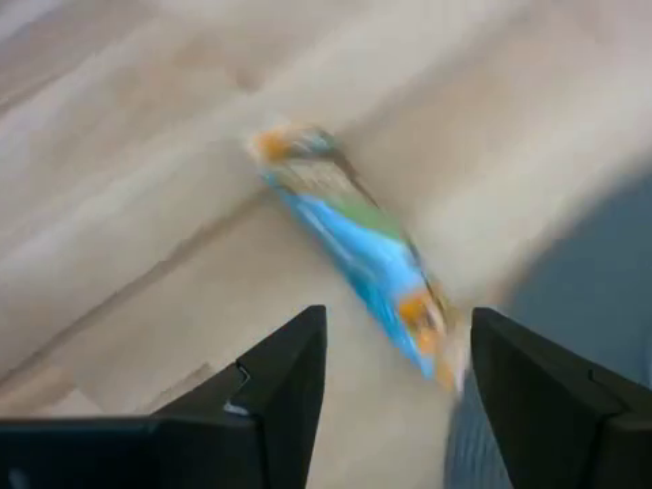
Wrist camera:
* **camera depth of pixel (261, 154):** 18.7 cm
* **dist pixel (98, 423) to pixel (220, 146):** 16.7 cm
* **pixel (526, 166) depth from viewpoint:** 20.2 cm
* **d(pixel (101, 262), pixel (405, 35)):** 16.4 cm
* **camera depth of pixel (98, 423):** 3.7 cm
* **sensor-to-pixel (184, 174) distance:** 19.3 cm
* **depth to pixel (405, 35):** 18.9 cm
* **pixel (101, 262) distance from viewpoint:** 19.7 cm
